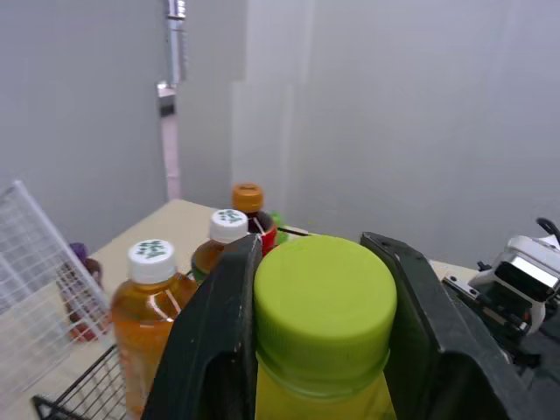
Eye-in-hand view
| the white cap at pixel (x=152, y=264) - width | 3.0 cm |
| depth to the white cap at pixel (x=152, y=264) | 22.6 cm |
